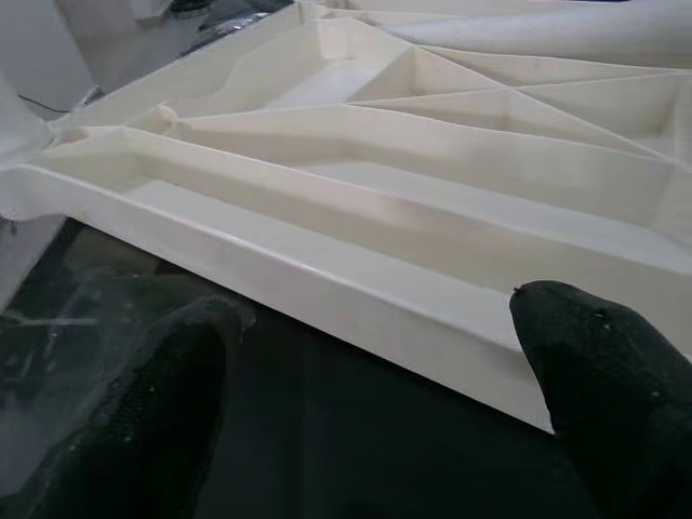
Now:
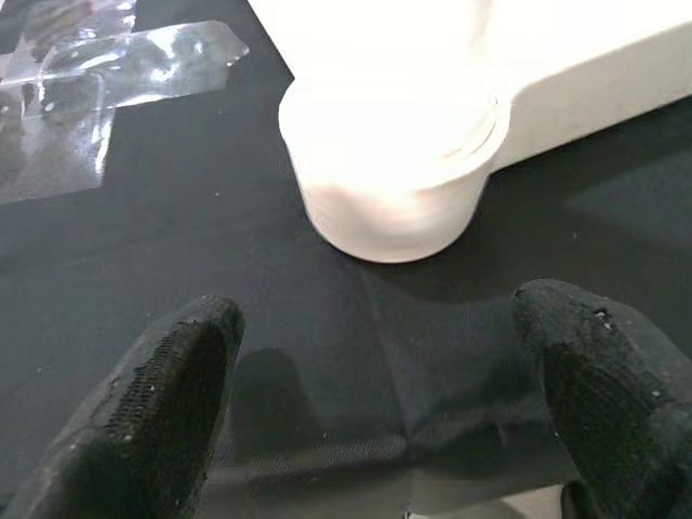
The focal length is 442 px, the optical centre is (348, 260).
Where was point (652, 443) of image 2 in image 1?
on the gripper
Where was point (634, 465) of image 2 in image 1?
on the gripper
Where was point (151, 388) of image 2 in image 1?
on the gripper
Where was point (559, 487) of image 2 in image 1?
out of view
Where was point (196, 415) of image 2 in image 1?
on the gripper
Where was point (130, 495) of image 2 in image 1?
on the gripper
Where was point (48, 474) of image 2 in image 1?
on the gripper
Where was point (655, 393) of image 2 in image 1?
on the gripper
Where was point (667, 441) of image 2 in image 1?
on the gripper
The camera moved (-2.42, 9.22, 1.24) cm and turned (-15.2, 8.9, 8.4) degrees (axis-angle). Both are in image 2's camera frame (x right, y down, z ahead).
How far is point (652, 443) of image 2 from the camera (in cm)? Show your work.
Same point in image 1: it moves with the camera, so can't triangulate
Depth by eye ≈ 5.8 cm
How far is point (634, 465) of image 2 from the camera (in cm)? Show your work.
Same point in image 1: it moves with the camera, so can't triangulate
Depth by eye ≈ 6.1 cm
